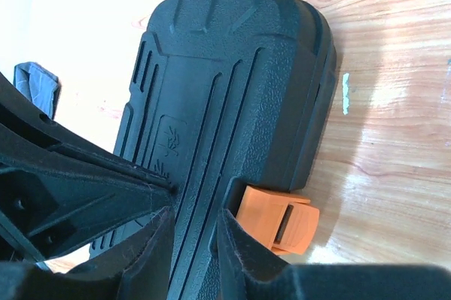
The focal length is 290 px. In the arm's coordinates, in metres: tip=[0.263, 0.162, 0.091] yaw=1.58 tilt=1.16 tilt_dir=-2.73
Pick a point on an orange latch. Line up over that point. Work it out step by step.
Orange latch: at (278, 217)
Spot straight below the gripper: (214, 215)
Gap right in the image: about 0.027 m
Gap up in the image: about -0.001 m
Image right, in the arm's axes = (cos(yaw), sin(yaw)) = (cos(1.58), sin(1.58)) = (-0.009, 1.000)
Image up, in the arm's axes = (-sin(yaw), cos(yaw)) = (-1.000, -0.009)
Move = gap right * image right + gap up * image up = 0.027 * (-0.009, 1.000) + (-0.001) * (-1.000, -0.009) = (0.001, 0.027) m
Target = tip + move = (0.263, 0.162) + (0.001, 0.027) = (0.264, 0.189) m
Distance to move = sqrt(0.001^2 + 0.027^2) = 0.027 m
Lined up to begin with (within 0.02 m)? 0.027 >= 0.02, so no
